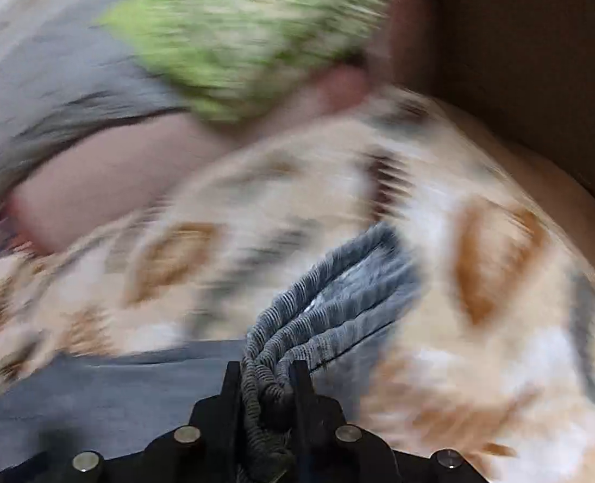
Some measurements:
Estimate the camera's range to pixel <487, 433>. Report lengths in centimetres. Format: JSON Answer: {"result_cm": 18}
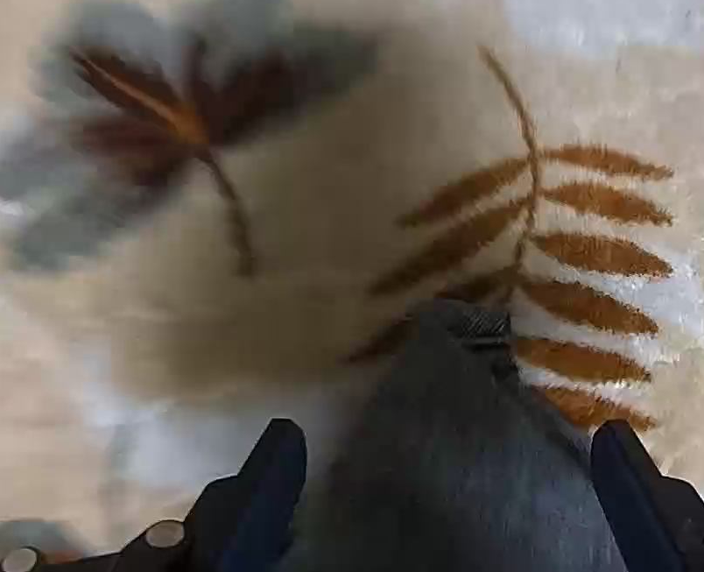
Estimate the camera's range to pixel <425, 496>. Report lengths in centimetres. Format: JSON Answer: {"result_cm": 14}
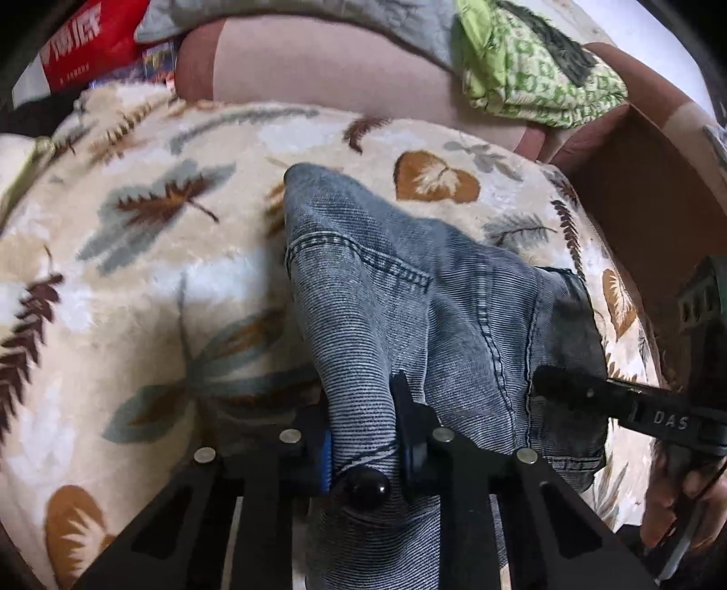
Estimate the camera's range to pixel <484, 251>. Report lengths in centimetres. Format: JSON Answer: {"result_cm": 17}
